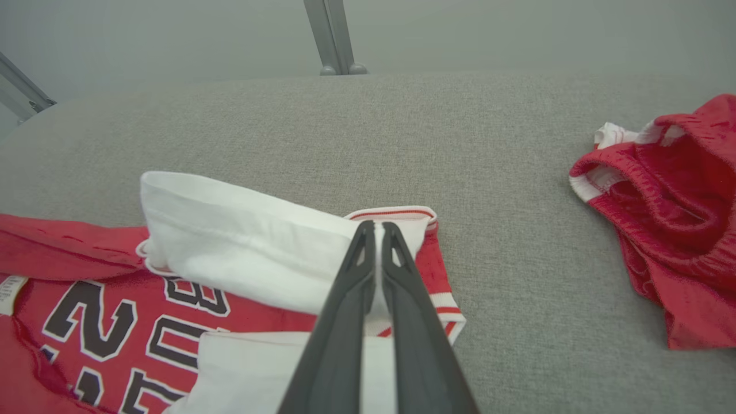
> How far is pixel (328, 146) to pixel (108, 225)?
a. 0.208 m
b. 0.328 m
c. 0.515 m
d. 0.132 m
a
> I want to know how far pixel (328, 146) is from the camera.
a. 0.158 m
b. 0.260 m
b
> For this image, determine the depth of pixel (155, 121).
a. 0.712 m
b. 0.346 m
b
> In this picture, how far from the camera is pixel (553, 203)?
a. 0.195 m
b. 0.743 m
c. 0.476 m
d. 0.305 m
a
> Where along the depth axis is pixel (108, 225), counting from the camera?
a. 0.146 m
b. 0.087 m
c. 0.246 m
c
